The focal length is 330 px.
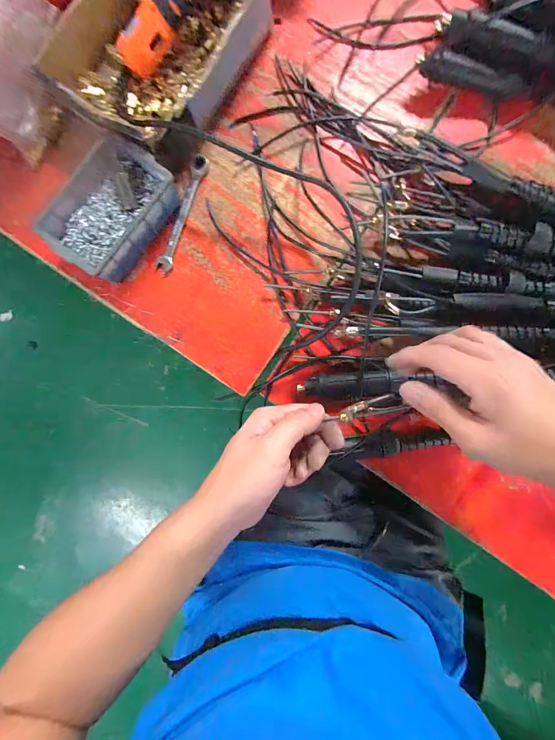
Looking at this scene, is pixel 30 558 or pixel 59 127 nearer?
pixel 59 127

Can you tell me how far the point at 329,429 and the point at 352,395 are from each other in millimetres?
84

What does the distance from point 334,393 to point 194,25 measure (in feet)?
1.661

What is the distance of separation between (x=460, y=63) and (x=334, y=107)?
0.145 m

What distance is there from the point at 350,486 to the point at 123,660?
0.285 m

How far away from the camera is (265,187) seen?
405 millimetres

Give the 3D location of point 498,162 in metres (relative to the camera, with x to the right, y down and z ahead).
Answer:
(0.266, -0.249, 0.394)

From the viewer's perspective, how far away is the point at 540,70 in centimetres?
36.2

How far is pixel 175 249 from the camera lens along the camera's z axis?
408 millimetres

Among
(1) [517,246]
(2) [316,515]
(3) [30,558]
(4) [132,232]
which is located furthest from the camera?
(3) [30,558]

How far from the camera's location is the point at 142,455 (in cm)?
117.0

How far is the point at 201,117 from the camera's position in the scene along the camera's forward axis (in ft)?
1.340

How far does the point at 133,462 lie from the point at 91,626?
37.88 inches

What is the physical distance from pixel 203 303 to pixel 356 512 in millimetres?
324

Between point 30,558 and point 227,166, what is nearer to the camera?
point 227,166

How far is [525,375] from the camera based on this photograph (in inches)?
9.45

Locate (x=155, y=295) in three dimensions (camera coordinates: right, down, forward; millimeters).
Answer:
(-153, -94, 409)

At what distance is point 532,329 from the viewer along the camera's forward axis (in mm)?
336

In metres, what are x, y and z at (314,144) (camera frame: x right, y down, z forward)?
(0.046, -0.281, 0.407)

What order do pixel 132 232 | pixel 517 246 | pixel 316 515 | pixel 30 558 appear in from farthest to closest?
pixel 30 558 → pixel 316 515 → pixel 132 232 → pixel 517 246

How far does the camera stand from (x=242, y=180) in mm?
413

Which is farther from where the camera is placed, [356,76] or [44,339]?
[44,339]

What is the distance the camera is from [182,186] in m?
0.419
